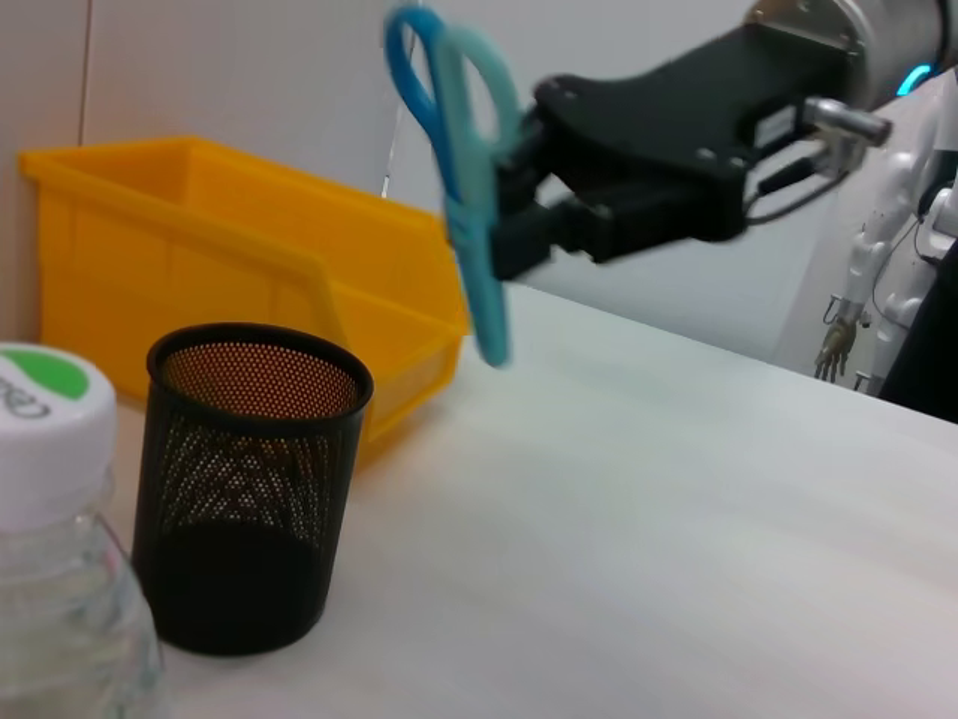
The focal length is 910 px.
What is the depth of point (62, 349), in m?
0.513
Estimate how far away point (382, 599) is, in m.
0.400
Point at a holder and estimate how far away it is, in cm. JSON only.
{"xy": [246, 495], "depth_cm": 32.4}
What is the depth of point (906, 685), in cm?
43.2
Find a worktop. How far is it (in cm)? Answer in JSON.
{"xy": [674, 526], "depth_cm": 51.7}
